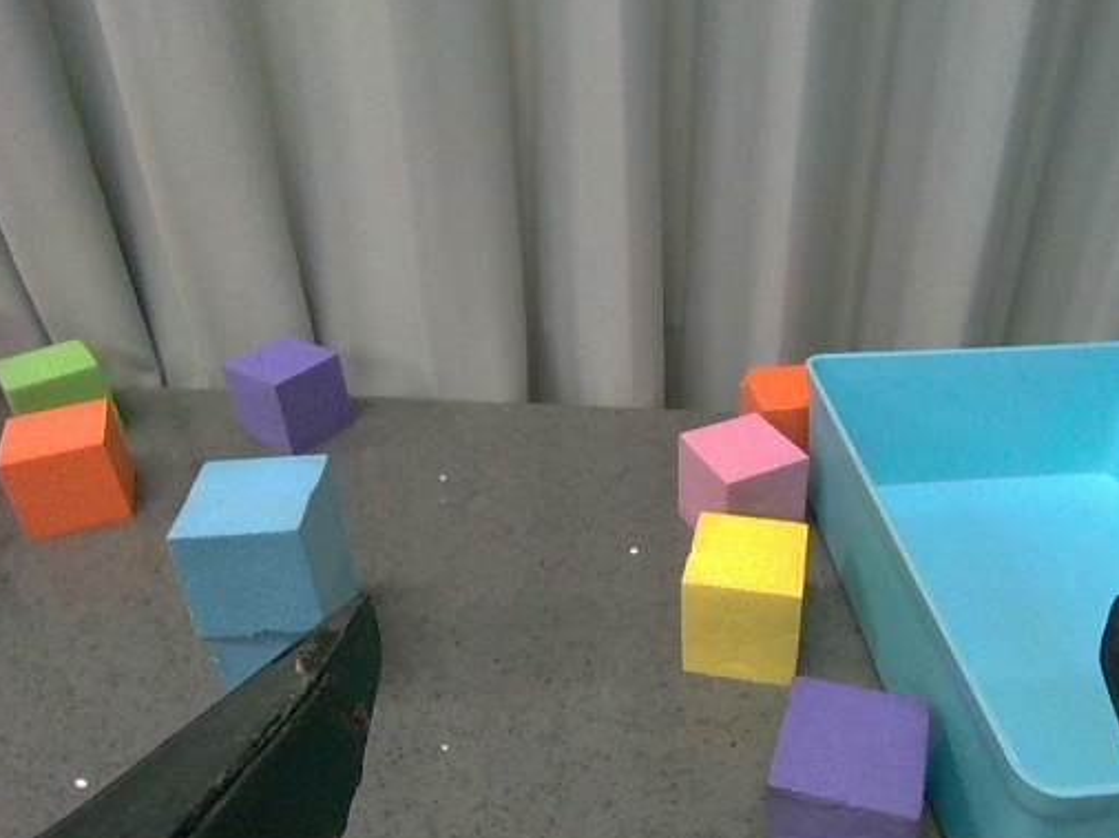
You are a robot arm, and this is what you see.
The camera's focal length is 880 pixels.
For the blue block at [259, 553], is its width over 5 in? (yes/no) No
